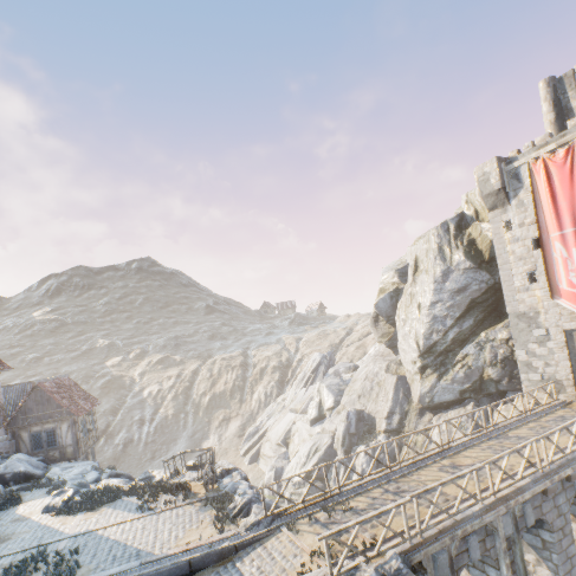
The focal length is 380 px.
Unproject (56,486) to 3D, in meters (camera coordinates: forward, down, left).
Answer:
(20.37, 11.08, 12.81)

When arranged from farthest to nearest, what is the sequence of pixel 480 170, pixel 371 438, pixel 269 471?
pixel 269 471 → pixel 371 438 → pixel 480 170

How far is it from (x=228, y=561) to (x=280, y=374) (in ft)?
169

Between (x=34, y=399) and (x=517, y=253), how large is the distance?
111 feet

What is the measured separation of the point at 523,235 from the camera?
22.3 meters

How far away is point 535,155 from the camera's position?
21377 mm

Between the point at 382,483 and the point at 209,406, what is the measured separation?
48.0 metres

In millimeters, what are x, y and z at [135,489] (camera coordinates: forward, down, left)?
(17730, 9803, 7374)

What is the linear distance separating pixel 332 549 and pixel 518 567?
6.37 metres

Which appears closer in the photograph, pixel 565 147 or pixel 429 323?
pixel 565 147

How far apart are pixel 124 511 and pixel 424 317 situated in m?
23.1

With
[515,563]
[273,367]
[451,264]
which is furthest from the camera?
[273,367]

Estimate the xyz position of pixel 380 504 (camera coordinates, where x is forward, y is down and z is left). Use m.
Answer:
(12.30, 7.44, -3.16)

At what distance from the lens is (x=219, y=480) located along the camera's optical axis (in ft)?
56.4

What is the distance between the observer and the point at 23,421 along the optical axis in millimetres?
26517

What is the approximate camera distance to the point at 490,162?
23372mm

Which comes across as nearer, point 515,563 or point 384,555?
point 384,555

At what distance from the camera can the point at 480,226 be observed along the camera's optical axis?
27.4 metres

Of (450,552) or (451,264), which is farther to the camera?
(451,264)

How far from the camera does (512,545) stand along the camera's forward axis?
37.4 feet

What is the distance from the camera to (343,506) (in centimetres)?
1239

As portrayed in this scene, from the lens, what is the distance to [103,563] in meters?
11.7

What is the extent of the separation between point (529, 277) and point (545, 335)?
3.49 m
